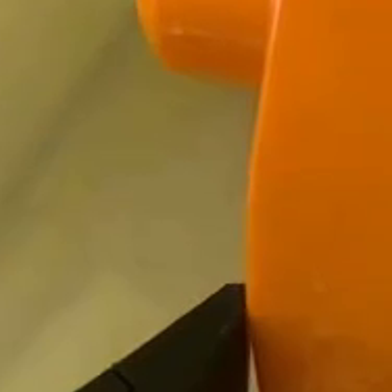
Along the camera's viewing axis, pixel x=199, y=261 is 128 mm out.
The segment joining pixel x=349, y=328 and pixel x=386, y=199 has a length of 19 mm.
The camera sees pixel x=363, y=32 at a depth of 71 mm.
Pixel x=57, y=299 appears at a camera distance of 140 mm.
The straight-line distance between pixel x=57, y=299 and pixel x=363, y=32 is 91 mm.
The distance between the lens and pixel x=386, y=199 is 77 mm.
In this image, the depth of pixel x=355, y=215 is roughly 79 mm.
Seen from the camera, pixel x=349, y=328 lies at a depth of 85 mm.
